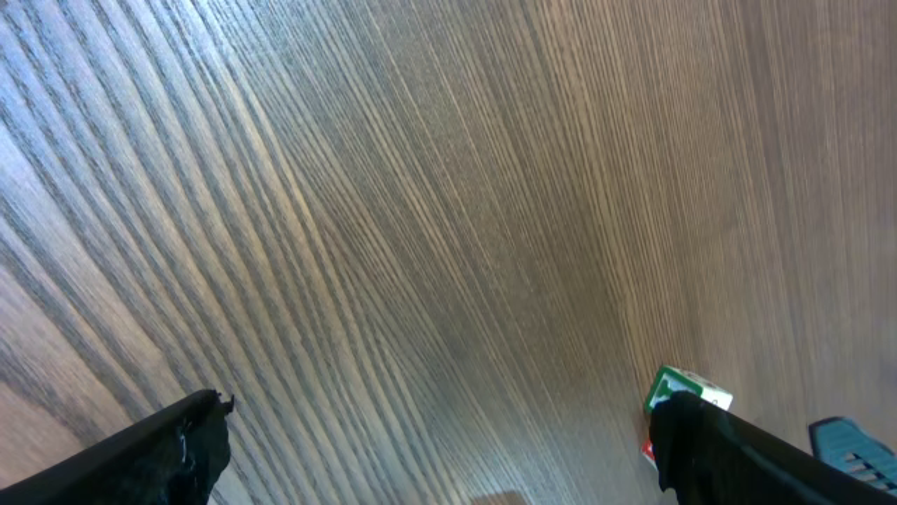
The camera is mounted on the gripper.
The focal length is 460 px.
fingertips to the green-and-white cube at pixel [674, 379] under 0.12 m?
no
